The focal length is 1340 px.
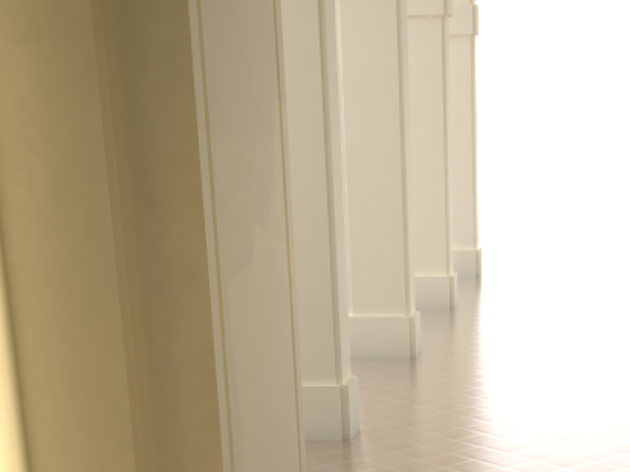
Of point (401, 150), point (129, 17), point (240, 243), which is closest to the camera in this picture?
point (129, 17)

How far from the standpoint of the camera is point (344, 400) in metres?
10.3

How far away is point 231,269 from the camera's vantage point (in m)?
5.30

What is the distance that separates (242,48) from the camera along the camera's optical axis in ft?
18.4

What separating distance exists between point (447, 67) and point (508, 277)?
4753mm

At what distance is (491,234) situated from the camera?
29.9 meters

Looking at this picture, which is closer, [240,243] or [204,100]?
[204,100]

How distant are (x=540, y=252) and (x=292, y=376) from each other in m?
19.6

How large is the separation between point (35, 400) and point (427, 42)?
1310 centimetres

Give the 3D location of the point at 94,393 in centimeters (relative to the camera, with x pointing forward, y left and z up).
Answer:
(502, 80, -57)

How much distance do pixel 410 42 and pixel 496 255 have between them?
8.07 meters

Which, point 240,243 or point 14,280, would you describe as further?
point 240,243

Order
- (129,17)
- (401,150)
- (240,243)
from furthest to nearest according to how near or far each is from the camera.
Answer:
(401,150)
(240,243)
(129,17)

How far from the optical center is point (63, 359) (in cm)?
503

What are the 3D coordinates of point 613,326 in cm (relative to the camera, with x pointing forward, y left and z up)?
(1587, -352, -99)

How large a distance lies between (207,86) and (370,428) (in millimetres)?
5980

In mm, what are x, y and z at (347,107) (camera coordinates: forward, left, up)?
(13989, -345, 1225)

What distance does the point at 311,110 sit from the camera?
33.4 ft

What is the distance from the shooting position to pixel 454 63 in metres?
21.4

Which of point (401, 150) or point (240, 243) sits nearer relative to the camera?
point (240, 243)

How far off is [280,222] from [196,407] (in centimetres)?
130

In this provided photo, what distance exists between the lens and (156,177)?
5.01 meters

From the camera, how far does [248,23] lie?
572 cm
